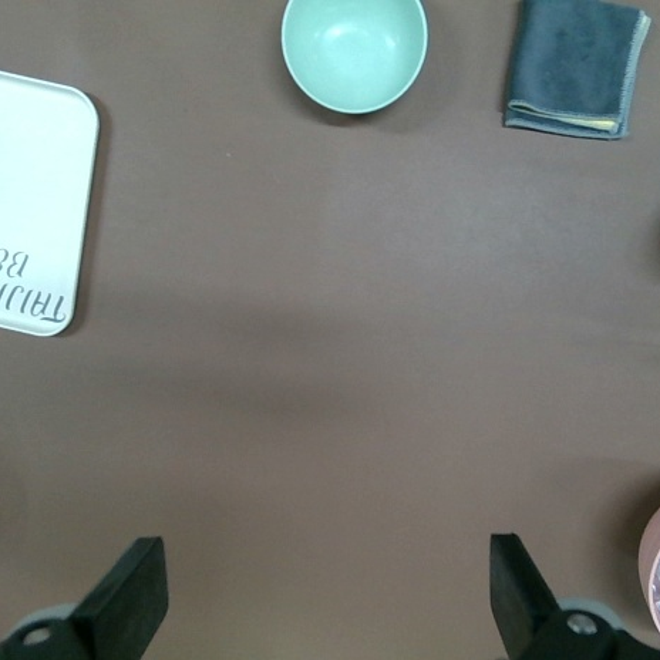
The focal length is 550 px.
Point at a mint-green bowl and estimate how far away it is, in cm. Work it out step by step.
Position in the image: (354, 53)
Opposite edges: (285, 56), (424, 56)
Size in the image = 424 − 285 = 139 px
Actual size ≈ 13.2 cm
Depth = focal length × actual size ÷ size in the image = 550 × 13.2 ÷ 139 = 52.2 cm
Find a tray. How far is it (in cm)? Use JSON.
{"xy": [0, 142], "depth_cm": 58.2}
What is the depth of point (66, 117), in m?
0.573
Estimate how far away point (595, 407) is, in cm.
60.4
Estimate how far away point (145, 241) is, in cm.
59.5
